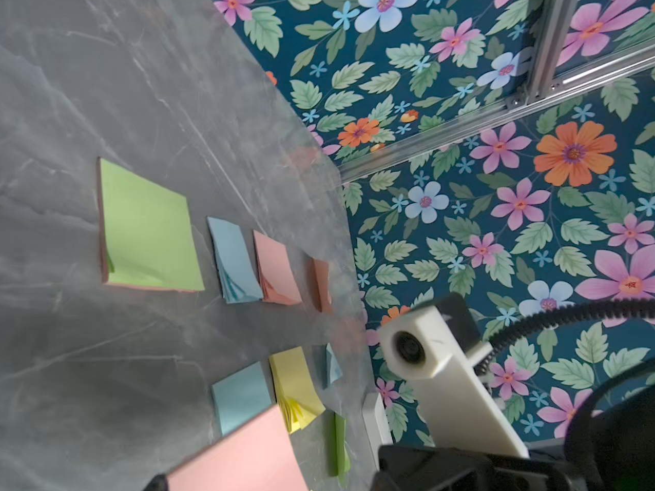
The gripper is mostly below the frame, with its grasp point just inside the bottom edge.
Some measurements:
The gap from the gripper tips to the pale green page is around 195 mm.
